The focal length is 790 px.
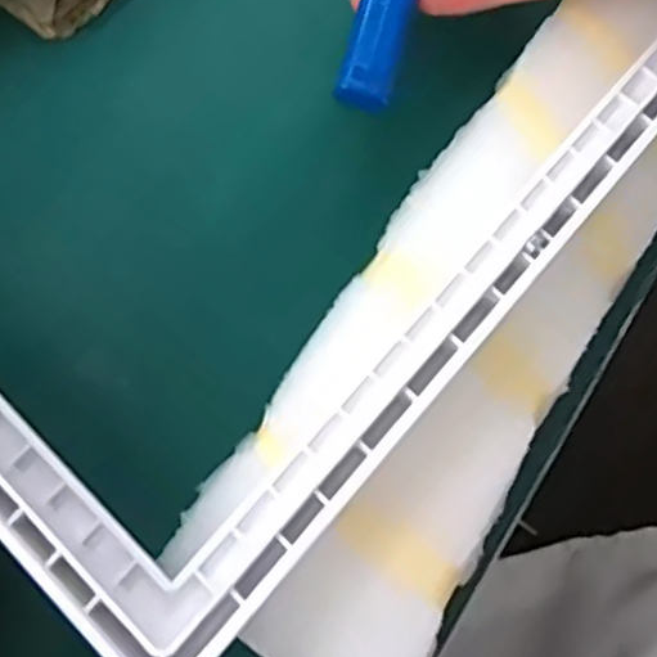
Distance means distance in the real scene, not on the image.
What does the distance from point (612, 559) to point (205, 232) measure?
29.3cm

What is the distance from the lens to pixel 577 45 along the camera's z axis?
29.1 cm

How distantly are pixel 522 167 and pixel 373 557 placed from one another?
5.37 inches

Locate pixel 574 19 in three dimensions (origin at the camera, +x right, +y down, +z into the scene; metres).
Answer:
(0.095, -0.121, 0.294)

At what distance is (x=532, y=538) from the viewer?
19.57 inches

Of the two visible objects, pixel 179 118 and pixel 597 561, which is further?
pixel 597 561

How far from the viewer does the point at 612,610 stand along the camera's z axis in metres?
0.45

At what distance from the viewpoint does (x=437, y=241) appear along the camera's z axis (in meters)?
0.27

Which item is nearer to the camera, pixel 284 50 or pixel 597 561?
pixel 284 50

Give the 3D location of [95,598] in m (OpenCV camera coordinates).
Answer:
(-0.060, 0.066, 0.214)

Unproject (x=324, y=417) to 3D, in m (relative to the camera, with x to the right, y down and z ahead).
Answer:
(-0.002, 0.025, 0.249)

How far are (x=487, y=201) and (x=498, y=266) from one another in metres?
0.03

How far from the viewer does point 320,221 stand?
331mm

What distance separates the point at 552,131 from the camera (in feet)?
0.92

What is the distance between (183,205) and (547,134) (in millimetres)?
146

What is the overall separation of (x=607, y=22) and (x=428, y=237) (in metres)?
0.11

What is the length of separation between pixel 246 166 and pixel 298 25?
67 millimetres

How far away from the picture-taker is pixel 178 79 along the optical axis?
0.33 metres

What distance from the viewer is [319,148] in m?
0.33

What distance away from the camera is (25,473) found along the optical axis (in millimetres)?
237
